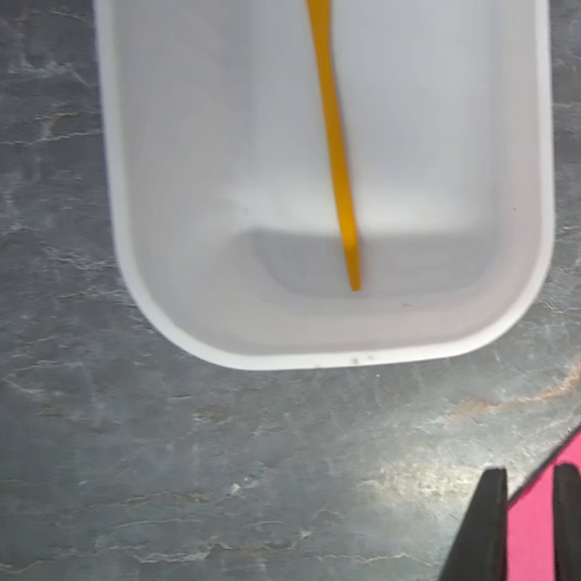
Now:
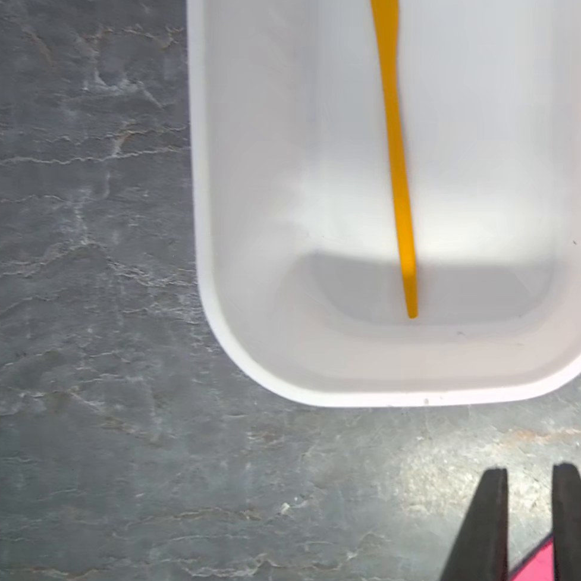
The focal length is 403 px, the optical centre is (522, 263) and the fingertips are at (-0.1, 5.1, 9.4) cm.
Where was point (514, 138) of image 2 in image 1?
[448, 113]
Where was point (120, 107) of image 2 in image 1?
[48, 90]
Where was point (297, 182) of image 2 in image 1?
[234, 163]
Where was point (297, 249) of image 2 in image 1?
[234, 227]
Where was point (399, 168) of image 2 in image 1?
[337, 146]
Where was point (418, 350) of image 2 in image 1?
[361, 319]
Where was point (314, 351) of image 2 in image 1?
[255, 324]
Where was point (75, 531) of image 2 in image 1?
[18, 522]
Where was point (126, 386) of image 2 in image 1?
[65, 372]
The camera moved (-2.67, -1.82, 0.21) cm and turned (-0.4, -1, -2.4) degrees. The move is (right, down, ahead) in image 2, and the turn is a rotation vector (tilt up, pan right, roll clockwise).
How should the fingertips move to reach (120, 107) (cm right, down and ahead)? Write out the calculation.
In image 1: (48, 90)
Lens distortion: small
With the camera's turn undone = (48, 90) rotated by (0.4, 1, 2.4) degrees = (70, 71)
Disparity in x = 70 − 120 = -50 px
Pixels from centre = 70 − 522 = -452 px
Depth = (focal length × move right − pixels from centre × move ahead) ÷ disparity = (403 × (-2.67) − (-452) × 0.21) ÷ (-50) = (-1076.01 − (-94.92)) ÷ (-50) = -981.09 ÷ (-50) = 19.6 cm
Right of the camera ≈ -19.7 cm
Down from the camera ≈ -7.2 cm
From the fingertips = (right, down, depth) − fingertips = (-19.7, -7.2, 19.6) − (-0.1, 5.1, 9.4) = (-19.6, -12.3, 10.2) cm
Would the fingertips close on that exact spot? no
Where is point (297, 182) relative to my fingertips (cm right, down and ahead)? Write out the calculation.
In image 1: (234, 163)
Lens distortion: small
With the camera's turn undone = (234, 163) rotated by (0.4, 1, 2.4) degrees = (248, 150)
Disparity in x = 248 − 297 = -49 px
Pixels from centre = 248 − 522 = -274 px
Depth = (focal length × move right − pixels from centre × move ahead) ÷ disparity = (403 × (-2.67) − (-274) × 0.21) ÷ (-49) = (-1076.01 − (-57.54)) ÷ (-49) = -1018.47 ÷ (-49) = 20.8 cm
Right of the camera ≈ -11.7 cm
Down from the camera ≈ -3.9 cm
From the fingertips = (right, down, depth) − fingertips = (-11.7, -3.9, 20.8) − (-0.1, 5.1, 9.4) = (-11.6, -9.0, 11.4) cm
Would the fingertips close on that exact spot? no
